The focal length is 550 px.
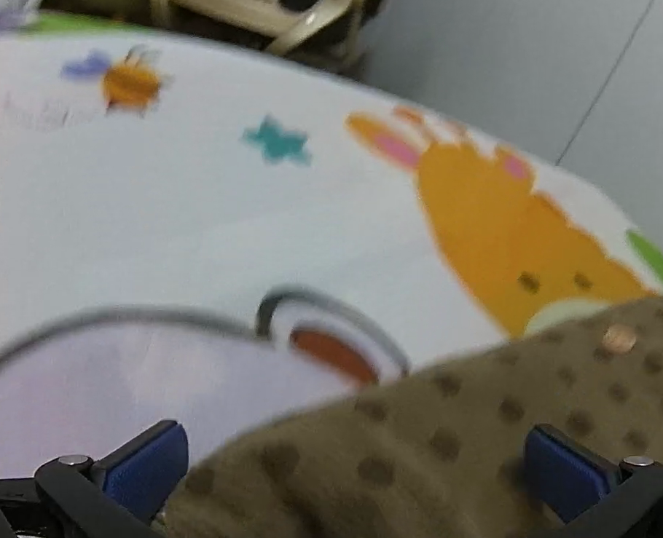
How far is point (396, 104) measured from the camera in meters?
0.435

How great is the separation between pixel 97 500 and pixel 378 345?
0.523ft

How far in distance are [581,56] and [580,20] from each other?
75 millimetres

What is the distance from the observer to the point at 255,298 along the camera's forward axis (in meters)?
0.220

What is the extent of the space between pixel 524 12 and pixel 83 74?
0.995 metres

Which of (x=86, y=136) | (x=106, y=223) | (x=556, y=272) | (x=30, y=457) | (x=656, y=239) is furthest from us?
(x=656, y=239)

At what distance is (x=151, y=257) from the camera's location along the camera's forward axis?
0.702 ft

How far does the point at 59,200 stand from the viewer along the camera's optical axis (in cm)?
21.5

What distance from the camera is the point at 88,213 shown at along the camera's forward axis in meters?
0.217

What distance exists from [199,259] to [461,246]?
0.163 metres

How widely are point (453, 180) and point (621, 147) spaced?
646 mm

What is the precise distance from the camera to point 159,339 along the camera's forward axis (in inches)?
7.27

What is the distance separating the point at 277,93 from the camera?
1.221ft

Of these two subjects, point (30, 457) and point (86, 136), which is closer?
point (30, 457)

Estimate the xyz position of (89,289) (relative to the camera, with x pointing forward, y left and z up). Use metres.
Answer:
(0.188, 0.089, -0.007)

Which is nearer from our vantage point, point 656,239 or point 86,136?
point 86,136

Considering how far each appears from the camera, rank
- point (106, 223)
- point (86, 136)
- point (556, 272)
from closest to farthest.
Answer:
point (106, 223), point (86, 136), point (556, 272)

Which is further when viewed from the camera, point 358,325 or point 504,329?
point 504,329

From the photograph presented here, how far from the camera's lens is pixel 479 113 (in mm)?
1133

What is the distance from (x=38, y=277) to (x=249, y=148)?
0.158 metres

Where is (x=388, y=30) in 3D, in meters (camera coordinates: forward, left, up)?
(1.391, -0.150, 0.654)

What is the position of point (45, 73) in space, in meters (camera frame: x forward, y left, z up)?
(0.278, 0.170, 0.117)

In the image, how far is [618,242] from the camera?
433 mm
